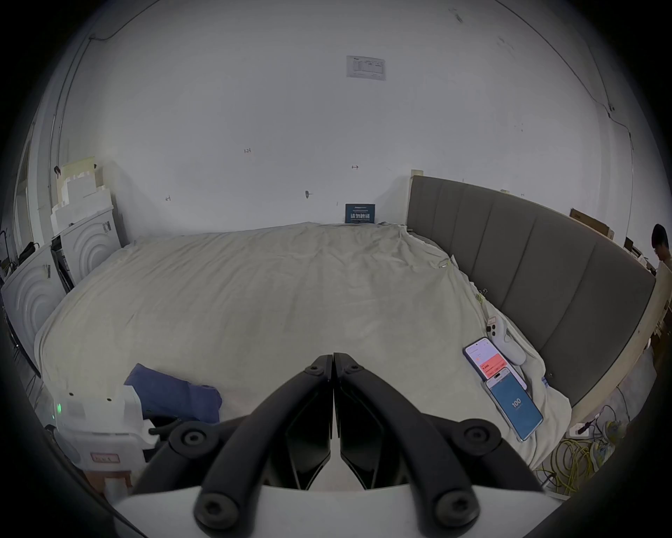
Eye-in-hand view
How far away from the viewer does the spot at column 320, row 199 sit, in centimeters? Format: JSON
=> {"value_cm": 110.2}
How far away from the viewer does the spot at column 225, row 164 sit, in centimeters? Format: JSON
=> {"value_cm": 94.5}
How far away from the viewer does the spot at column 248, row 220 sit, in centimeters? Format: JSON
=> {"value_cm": 112.0}
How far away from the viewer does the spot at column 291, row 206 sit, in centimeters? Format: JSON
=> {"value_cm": 110.5}
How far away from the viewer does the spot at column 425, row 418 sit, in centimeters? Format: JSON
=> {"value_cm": 5.0}
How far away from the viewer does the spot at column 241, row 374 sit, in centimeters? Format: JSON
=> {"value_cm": 30.9}
